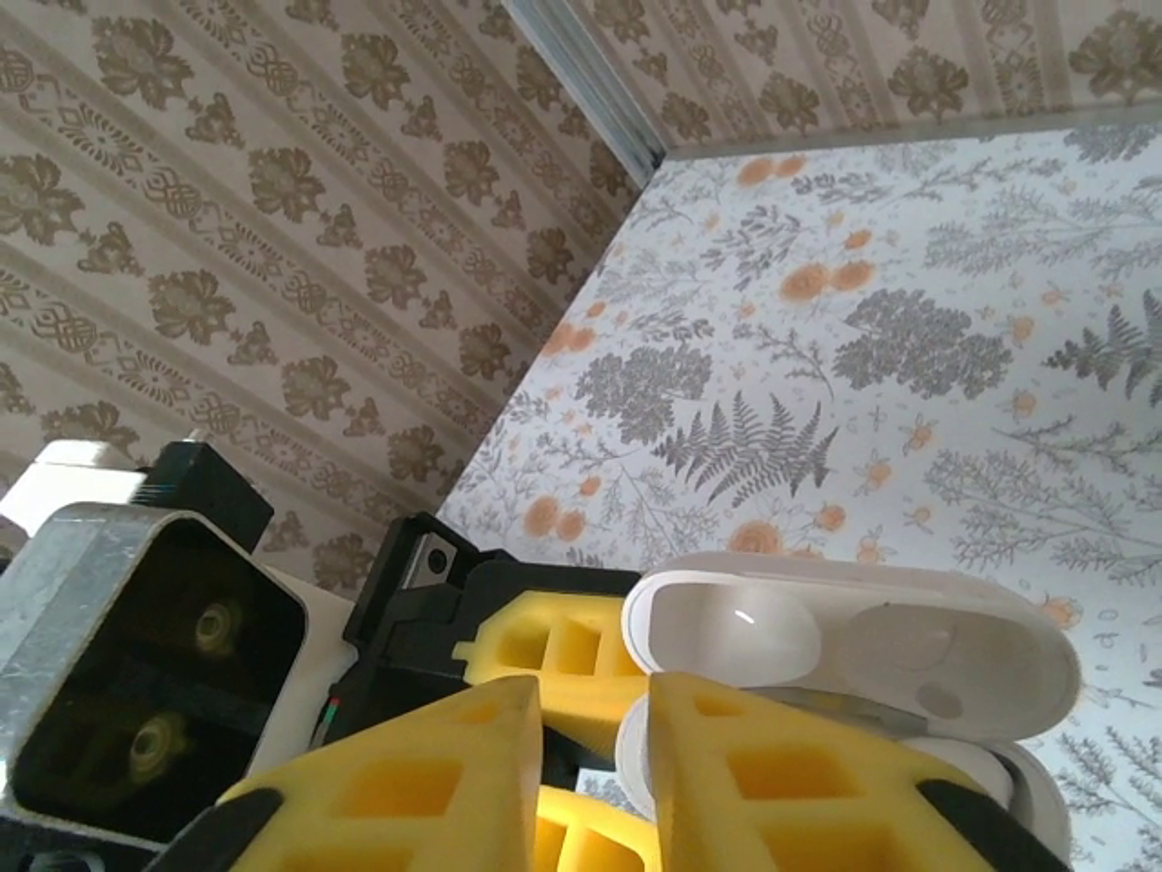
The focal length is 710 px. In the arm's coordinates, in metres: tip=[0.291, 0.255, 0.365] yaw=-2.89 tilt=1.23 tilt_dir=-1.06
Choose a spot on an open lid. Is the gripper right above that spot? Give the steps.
Open lid: pixel (854, 654)
Where the gripper would land: below the image
Error right in the image ≈ 0.030 m
Error up in the image ≈ 0.007 m
Image right, in the arm's axes = (cos(yaw), sin(yaw)) = (cos(-2.89), sin(-2.89)) = (-0.969, -0.249)
Image up, in the arm's axes = (-sin(yaw), cos(yaw)) = (0.249, -0.969)
Move = error right × image right + error up × image up = 0.030 × (-0.969, -0.249) + 0.007 × (0.249, -0.969) = (-0.027, -0.014) m
New position = tip + move = (0.291, 0.255) + (-0.027, -0.014) = (0.264, 0.241) m
Distance to move = √((-0.027)² + (-0.014)²) = 0.030 m
Lined up (within 0.02 m)? 0.030 ≥ 0.02, so no
